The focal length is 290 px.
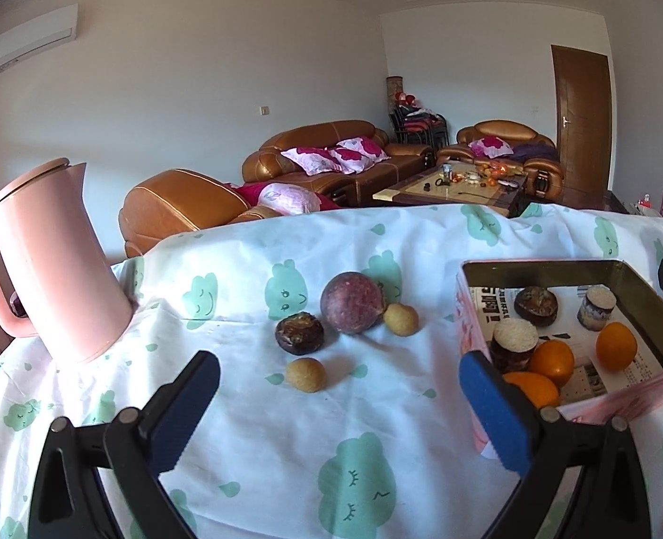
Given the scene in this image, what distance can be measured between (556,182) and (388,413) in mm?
3434

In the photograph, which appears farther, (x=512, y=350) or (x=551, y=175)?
(x=551, y=175)

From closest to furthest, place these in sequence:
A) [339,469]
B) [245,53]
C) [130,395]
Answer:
[339,469] < [130,395] < [245,53]

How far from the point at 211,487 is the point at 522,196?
2311mm

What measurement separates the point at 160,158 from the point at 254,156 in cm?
87.5

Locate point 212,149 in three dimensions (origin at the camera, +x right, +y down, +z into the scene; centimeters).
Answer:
(-105.1, -104.7, 223.4)

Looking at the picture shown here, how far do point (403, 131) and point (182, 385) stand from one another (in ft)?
14.044

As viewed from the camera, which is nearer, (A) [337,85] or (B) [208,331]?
(B) [208,331]

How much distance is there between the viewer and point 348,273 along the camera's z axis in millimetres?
233

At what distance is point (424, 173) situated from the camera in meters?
2.026

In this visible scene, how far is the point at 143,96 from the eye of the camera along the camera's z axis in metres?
1.605

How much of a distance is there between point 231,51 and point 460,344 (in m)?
2.960

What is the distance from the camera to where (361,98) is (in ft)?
11.498

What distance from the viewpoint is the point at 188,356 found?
23.3cm

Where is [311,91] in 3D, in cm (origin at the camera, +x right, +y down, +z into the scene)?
(-23.6, -204.3, 287.8)

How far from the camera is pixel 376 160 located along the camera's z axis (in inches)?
111.67

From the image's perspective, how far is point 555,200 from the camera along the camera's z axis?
2.450 m

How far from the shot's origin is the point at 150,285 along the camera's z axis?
0.305 m

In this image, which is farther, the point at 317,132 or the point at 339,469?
the point at 317,132

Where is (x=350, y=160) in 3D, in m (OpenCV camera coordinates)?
(0.170, -1.015, 2.558)

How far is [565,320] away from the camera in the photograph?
19.7 cm

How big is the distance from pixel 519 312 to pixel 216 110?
2.685 metres

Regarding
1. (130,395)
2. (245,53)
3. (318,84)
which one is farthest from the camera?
(318,84)
